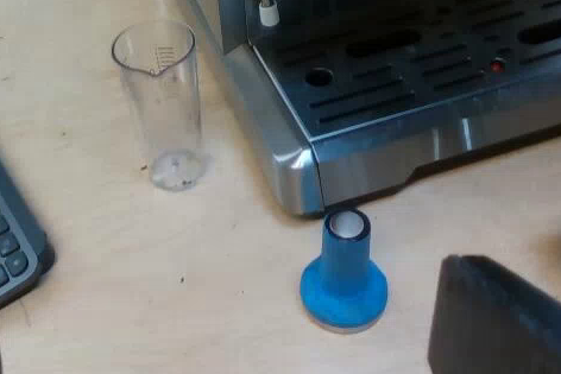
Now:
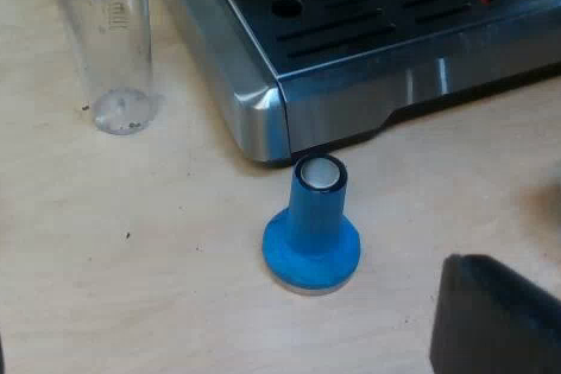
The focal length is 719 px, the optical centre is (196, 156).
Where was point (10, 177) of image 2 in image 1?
[79, 229]
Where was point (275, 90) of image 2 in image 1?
[308, 151]
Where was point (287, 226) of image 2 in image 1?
[320, 271]
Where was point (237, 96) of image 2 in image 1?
[275, 157]
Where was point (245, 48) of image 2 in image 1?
[282, 114]
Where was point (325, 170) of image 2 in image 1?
[351, 221]
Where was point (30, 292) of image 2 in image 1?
[98, 330]
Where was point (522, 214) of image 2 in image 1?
[536, 260]
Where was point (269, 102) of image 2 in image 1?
[303, 162]
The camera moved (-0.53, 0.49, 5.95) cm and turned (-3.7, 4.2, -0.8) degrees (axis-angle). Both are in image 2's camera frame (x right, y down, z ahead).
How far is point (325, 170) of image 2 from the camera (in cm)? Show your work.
Match in image 1: (351, 221)
Lens distortion: small
With the camera's turn undone = (351, 221) rotated by (3.7, -4.2, 0.8) degrees = (296, 176)
Disparity in x = 296 - 325 = -29 px
Pixels from centre = 296 - 196 = 100 px
Depth = (focal length * move right - pixels from centre * move ahead) / disparity = (719 * (-0.53) - 100 * 5.95) / (-29) = (-381.07 - 595) / (-29) = -976.07 / (-29) = 33.7 cm
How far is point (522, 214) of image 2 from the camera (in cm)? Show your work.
Match in image 1: (536, 260)
Lens distortion: small
With the camera's turn undone = (536, 260) rotated by (3.7, -4.2, 0.8) degrees = (470, 215)
Disparity in x = 470 - 522 = -52 px
Pixels from centre = 470 - 196 = 274 px
Depth = (focal length * move right - pixels from centre * move ahead) / disparity = (719 * (-0.53) - 274 * 5.95) / (-52) = (-381.07 - 1630.3) / (-52) = -2011.37 / (-52) = 38.7 cm
